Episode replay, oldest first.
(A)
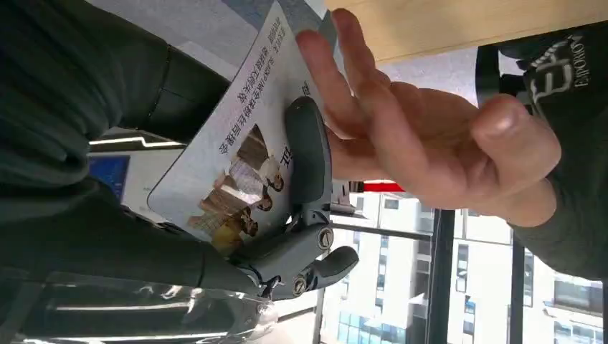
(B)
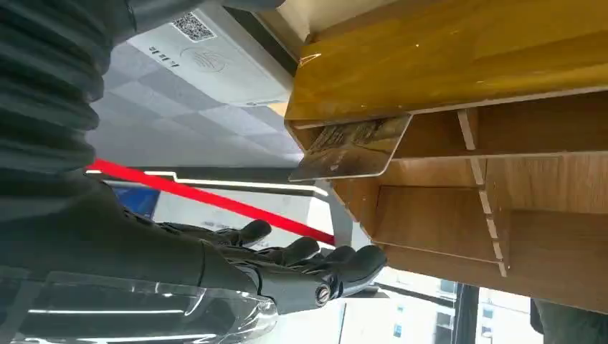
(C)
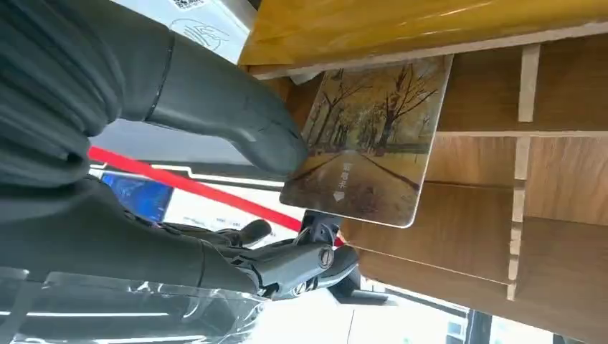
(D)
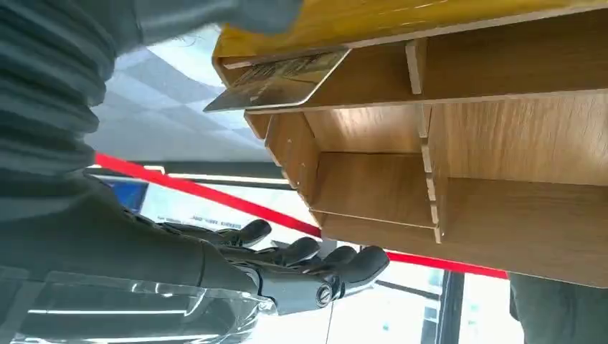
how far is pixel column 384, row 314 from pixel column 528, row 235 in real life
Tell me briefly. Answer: Best guess: 3.46 metres.
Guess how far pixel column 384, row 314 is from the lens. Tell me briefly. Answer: Around 3.27 metres.
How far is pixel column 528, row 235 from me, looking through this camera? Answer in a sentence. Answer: The depth is 0.20 metres.
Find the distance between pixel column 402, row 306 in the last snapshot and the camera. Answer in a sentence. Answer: I'd estimate 3.20 metres.
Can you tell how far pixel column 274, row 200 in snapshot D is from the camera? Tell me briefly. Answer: About 3.51 metres from the camera.
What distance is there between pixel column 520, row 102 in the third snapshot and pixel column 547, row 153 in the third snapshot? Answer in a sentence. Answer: It's about 0.08 metres.
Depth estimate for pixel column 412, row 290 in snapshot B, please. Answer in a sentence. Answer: Pixel column 412, row 290 in snapshot B sits about 3.22 metres away.
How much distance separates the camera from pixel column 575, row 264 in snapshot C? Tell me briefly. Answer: Depth: 0.17 metres.
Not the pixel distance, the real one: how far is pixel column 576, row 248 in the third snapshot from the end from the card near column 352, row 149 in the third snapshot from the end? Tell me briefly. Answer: 0.17 metres or so.
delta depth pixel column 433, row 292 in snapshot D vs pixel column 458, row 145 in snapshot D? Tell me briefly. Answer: 2.86 metres farther.
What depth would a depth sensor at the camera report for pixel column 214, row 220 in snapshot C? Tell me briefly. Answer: Maybe 4.32 metres.
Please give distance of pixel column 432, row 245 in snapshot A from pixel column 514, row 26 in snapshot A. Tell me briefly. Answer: approx 2.87 metres
